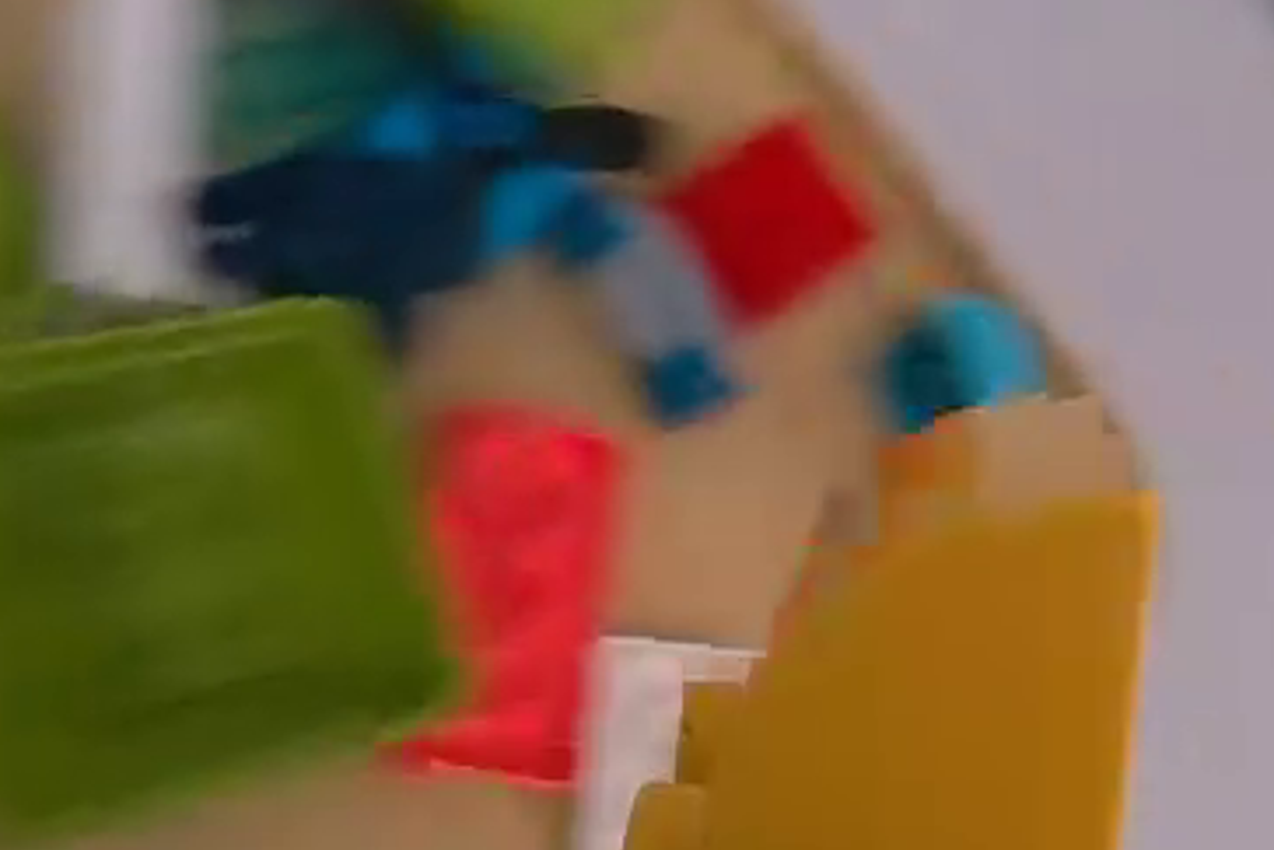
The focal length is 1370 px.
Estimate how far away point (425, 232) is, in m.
0.221
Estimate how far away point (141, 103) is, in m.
0.197
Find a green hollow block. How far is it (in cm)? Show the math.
Pixel: (162, 585)
Endpoints: (88, 337), (195, 789)
Size in pixels = √((195 - 88)² + (789 - 337)²) = 464 px
True size ≈ 6.3 cm
Depth = focal length × true size / size in pixels = 1370 × 6.3 / 464 = 18.6 cm
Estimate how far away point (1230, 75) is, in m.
0.372
